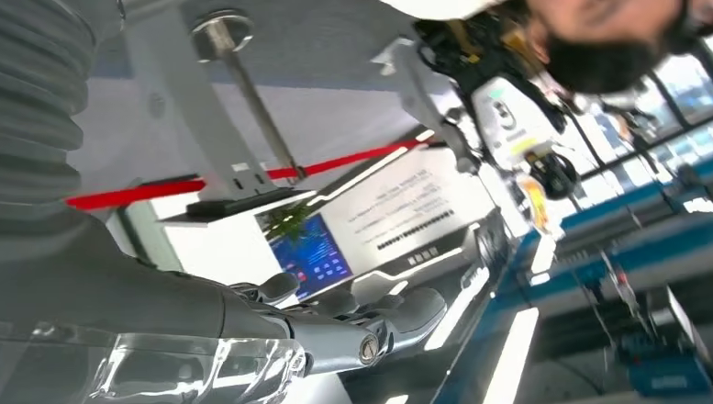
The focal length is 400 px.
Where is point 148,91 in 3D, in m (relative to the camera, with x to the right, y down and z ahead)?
(-0.762, -0.404, 1.418)

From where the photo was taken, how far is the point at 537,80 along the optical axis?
1.739 meters

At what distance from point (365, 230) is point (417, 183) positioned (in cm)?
141.5

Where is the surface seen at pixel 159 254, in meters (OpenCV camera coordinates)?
(-1.700, 0.454, 3.338)

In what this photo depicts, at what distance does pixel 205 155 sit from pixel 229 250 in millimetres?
2366

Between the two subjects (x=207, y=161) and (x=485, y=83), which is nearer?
(x=207, y=161)

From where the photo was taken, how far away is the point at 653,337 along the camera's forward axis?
158.5 cm

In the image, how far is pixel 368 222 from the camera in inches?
308.26

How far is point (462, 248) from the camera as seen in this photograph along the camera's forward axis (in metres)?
7.086

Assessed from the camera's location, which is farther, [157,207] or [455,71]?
[157,207]

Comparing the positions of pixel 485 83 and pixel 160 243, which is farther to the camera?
pixel 160 243

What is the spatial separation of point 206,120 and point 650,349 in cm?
193.1

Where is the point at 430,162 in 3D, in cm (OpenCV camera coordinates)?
(133.8, -72.3, 720.6)

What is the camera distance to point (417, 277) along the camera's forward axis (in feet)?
24.558

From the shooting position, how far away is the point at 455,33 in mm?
1803

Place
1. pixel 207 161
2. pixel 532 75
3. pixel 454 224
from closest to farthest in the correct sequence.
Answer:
pixel 207 161 < pixel 532 75 < pixel 454 224

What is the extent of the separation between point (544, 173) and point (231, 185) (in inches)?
53.72

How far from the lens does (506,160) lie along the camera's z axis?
181.4 cm

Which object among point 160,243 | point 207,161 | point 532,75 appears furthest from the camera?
point 160,243

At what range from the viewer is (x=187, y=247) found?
3223mm

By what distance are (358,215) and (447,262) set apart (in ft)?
6.368

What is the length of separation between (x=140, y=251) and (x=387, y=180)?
490.0 cm

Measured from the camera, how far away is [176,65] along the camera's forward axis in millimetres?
1415
